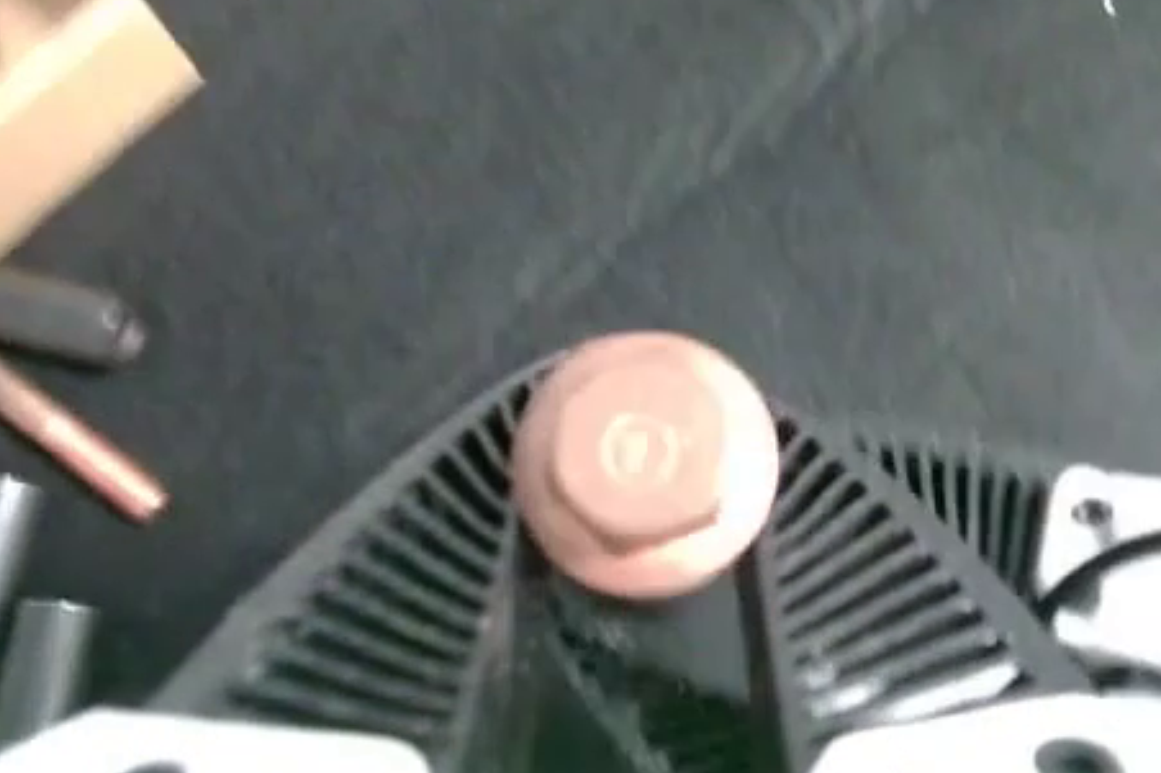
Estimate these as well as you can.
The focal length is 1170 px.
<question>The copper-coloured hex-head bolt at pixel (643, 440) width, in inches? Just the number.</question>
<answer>0.9</answer>
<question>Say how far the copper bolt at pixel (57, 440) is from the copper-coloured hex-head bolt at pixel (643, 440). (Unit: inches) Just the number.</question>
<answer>8.0</answer>
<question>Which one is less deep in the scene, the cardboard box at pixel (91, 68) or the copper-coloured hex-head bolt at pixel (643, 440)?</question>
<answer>copper-coloured hex-head bolt</answer>
